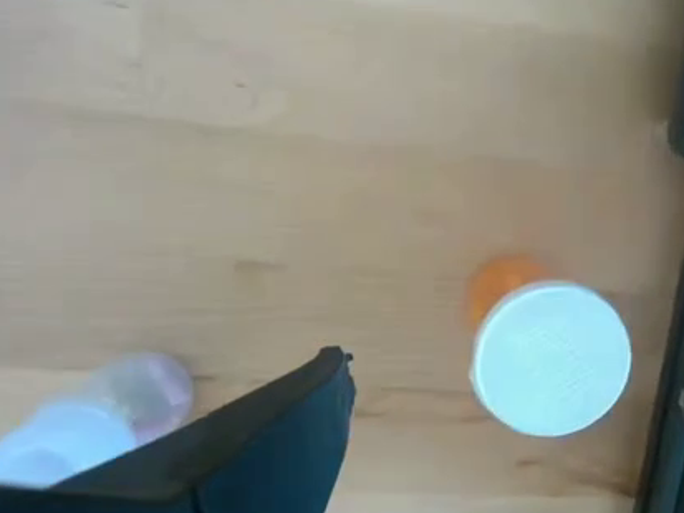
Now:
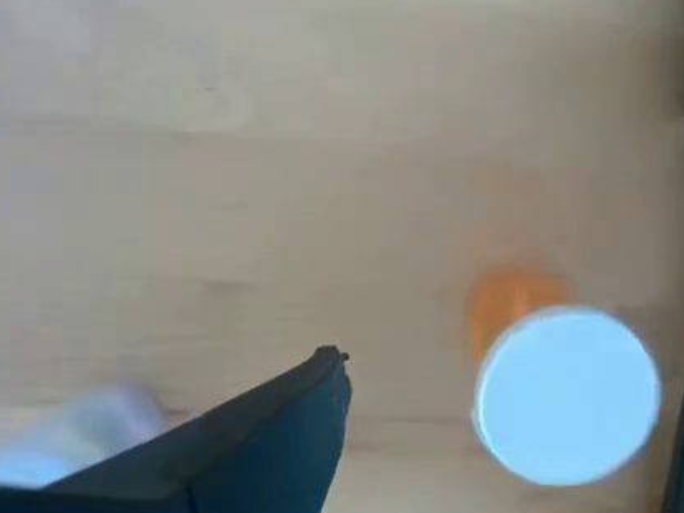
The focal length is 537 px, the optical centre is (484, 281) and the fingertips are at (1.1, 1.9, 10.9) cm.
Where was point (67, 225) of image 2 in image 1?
[112, 209]
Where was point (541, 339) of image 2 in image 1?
[530, 311]
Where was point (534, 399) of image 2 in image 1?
[523, 361]
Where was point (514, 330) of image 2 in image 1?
[505, 302]
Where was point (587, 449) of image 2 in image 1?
[568, 405]
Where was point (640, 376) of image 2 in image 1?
[616, 345]
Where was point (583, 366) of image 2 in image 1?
[565, 333]
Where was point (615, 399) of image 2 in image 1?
[592, 362]
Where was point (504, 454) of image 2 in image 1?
[497, 407]
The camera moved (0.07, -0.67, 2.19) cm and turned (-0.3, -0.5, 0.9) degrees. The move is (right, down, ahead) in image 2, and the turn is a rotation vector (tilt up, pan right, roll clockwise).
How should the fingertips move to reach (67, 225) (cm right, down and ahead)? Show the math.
In image 1: (112, 209)
Lens distortion: small
With the camera's turn undone = (112, 209) rotated by (0.3, 0.5, -0.9) degrees = (118, 212)
Parallax in x = 118 − 67 = 51 px
Pixels from centre = 118 − 484 = -366 px
Depth = (focal length × move right − pixels from centre × move ahead) / parallax = (537 × 0.07 − (-366) × 2.19) / 51 = (37.59 − (-801.54)) / 51 = 839.13 / 51 = 16.5 cm
Right of the camera ≈ -13.0 cm
Down from the camera ≈ -1.7 cm
Offset = (right, down, depth) − fingertips = (-13.0, -1.7, 16.5) − (1.1, 1.9, 10.9) = (-14.1, -3.6, 5.6) cm
Between the fingers? no
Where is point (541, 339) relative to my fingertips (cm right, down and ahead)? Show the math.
In image 1: (530, 311)
Lens distortion: small
With the camera's turn undone = (530, 311) rotated by (0.3, 0.5, -0.9) degrees = (535, 307)
Parallax in y = 307 − 339 = -32 px
Pixels from centre = 307 − 281 = 26 px
Depth = (focal length × move down − pixels from centre × move ahead) / parallax = (537 × (-0.67) − 26 × 2.19) / (-32) = (-359.79 − 56.94) / (-32) = -416.73 / (-32) = 13.0 cm
Right of the camera = (x − centre x) × depth / focal length = (541 − 484) × 13.0 / 537 = 1.4 cm
Down from the camera = (y − centre y) × depth / focal length = (339 − 281) × 13.0 / 537 = 1.4 cm
Offset = (right, down, depth) − fingertips = (1.4, 1.4, 13.0) − (1.1, 1.9, 10.9) = (0.3, -0.5, 2.1) cm
Between the fingers? no
